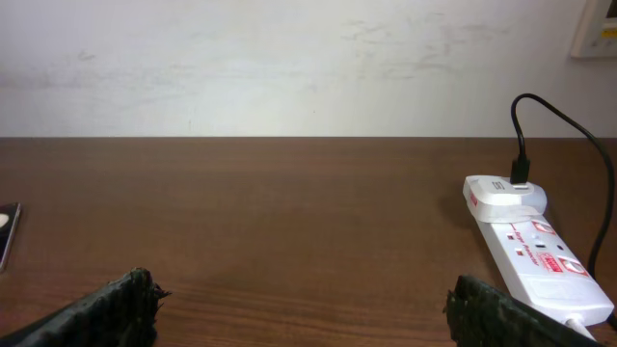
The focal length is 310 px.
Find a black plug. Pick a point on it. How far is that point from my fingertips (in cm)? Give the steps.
Where the fingertips would meet: at (305, 287), depth ≈ 9.5 cm
Black plug: at (519, 173), depth ≈ 33.2 cm
Ahead = object depth - fingertip depth = 33.2 - 9.5 = 23.7 cm
Right of the fingertips ≈ 22.8 cm
Down from the fingertips ≈ -3.3 cm
Straight-line distance = √(ahead² + right² + down²) = √(23.7² + 22.8² + (-3.3)²) = 33.1 cm
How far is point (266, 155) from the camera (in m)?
0.573
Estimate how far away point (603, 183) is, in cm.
42.6
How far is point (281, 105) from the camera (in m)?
0.615
